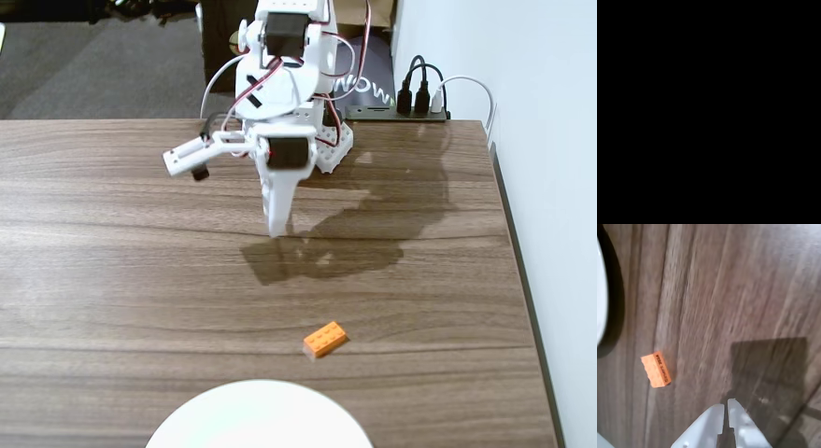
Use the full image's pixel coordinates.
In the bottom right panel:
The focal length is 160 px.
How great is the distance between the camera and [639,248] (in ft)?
0.51

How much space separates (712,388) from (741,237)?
12.0 centimetres

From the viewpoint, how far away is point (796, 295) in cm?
10.5

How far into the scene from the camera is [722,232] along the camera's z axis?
119 mm

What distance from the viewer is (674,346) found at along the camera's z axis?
6.25 inches

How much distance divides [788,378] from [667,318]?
115mm

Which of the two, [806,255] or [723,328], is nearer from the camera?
[806,255]

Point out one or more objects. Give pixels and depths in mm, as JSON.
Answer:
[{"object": "block", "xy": [656, 369], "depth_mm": 161}]

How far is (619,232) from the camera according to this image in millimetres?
165

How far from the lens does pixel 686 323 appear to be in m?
0.15

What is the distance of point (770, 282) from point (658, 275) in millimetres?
99

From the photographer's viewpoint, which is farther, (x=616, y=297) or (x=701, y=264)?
(x=616, y=297)

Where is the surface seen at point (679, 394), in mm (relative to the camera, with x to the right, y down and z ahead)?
(-31, 62, 167)

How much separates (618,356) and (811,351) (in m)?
0.21

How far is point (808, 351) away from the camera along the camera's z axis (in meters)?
0.11

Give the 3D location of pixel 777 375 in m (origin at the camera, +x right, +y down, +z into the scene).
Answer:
(0.050, 0.029, 0.118)

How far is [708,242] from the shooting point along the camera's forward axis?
4.92 inches

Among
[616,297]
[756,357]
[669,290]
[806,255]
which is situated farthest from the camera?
[616,297]
